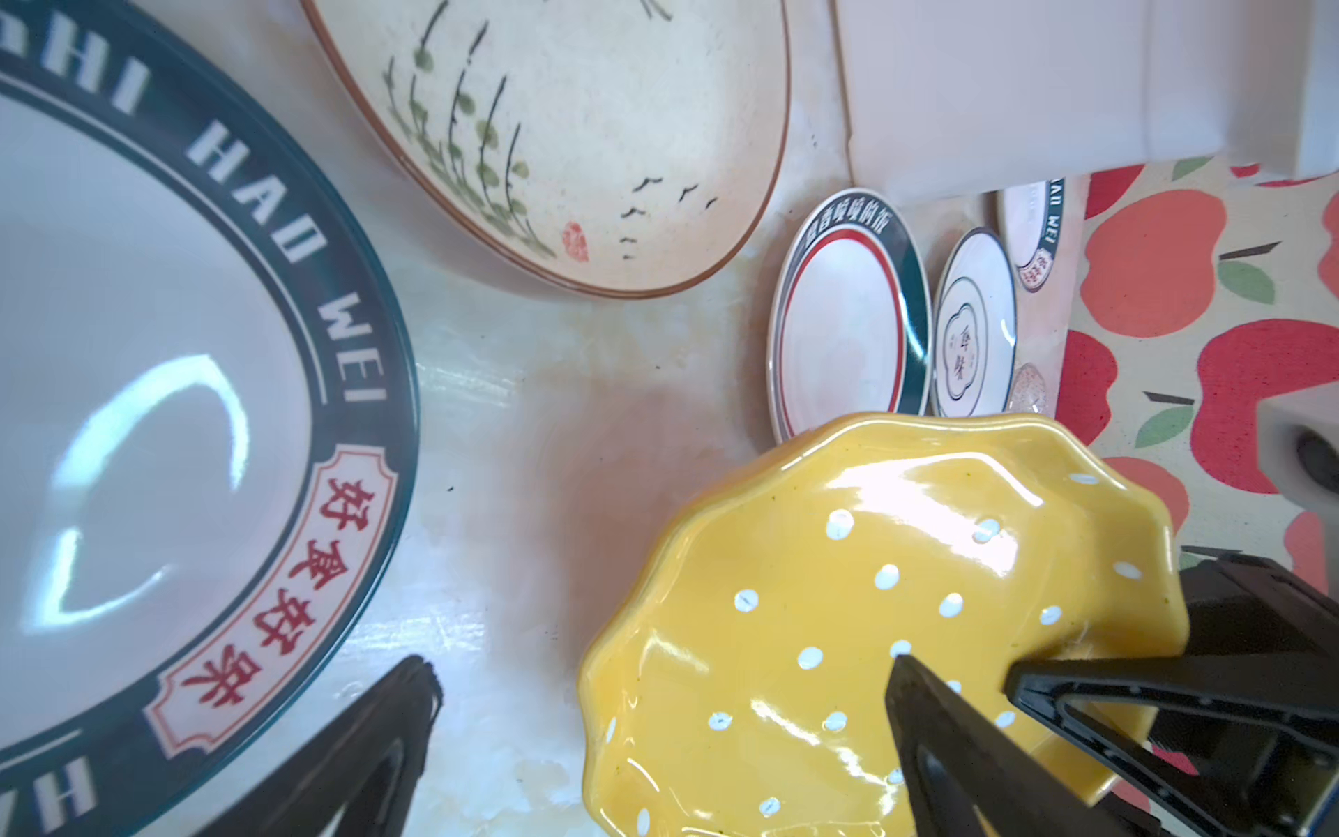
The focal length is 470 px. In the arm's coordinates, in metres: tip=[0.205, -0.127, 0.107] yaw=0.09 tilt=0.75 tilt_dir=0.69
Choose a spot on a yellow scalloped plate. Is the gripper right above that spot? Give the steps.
Yellow scalloped plate: at (959, 542)
Going straight down, the gripper lands at: (491, 544)
Error right in the picture ≈ 0.108 m
Error up in the picture ≈ 0.008 m
Picture right, in the arm's axes = (cos(yaw), sin(yaw)) = (cos(0.09), sin(0.09)) = (0.996, 0.090)
Picture up, in the arm's axes = (-sin(yaw), cos(yaw)) = (-0.090, 0.996)
Move = error right * picture right + error up * picture up = 0.108 * (0.996, 0.090) + 0.008 * (-0.090, 0.996) = (0.107, 0.018) m
Target = tip + move = (0.205, -0.127) + (0.107, 0.018) = (0.312, -0.109) m
Length of the move = sqrt(0.107^2 + 0.018^2) = 0.109 m
Lined up (within 0.02 m)? 0.109 >= 0.02, so no
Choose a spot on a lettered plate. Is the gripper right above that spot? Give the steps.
Lettered plate: at (848, 335)
Going straight down, the gripper lands at: (491, 544)
Error right in the picture ≈ 0.233 m
Error up in the picture ≈ 0.081 m
Picture right, in the arm's axes = (cos(yaw), sin(yaw)) = (cos(0.09), sin(0.09)) = (0.996, 0.090)
Picture up, in the arm's axes = (-sin(yaw), cos(yaw)) = (-0.090, 0.996)
Move = error right * picture right + error up * picture up = 0.233 * (0.996, 0.090) + 0.081 * (-0.090, 0.996) = (0.225, 0.102) m
Target = tip + move = (0.205, -0.127) + (0.225, 0.102) = (0.430, -0.025) m
Length of the move = sqrt(0.225^2 + 0.102^2) = 0.247 m
Lined up (within 0.02 m)? 0.247 >= 0.02, so no
